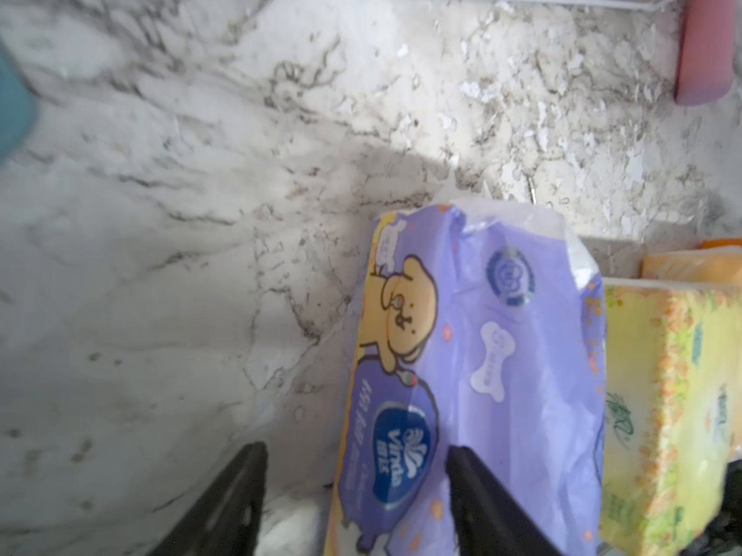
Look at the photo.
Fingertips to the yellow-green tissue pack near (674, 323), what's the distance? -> 148 millimetres.
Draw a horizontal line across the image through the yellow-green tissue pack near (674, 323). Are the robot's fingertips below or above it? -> Below.
